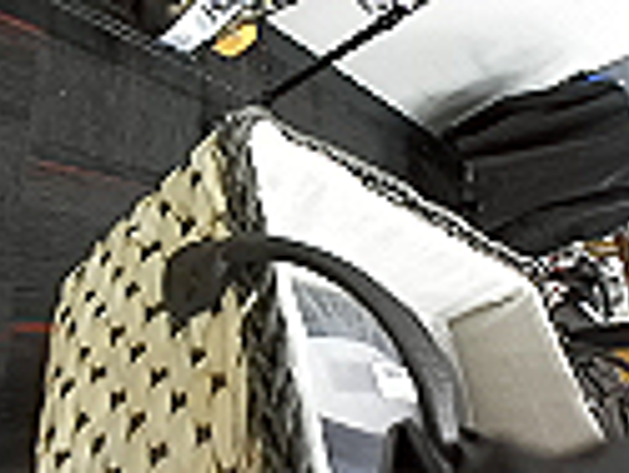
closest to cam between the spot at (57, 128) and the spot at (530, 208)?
the spot at (57, 128)
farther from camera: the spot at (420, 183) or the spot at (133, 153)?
the spot at (420, 183)
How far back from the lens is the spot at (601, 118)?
roughly 4.6 feet
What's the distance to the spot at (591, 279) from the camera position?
roughly 5.3 feet
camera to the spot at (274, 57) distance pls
roughly 5.0 feet
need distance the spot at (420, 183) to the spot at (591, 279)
roughly 2.7 feet
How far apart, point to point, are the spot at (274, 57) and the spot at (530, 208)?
roughly 3.2 feet
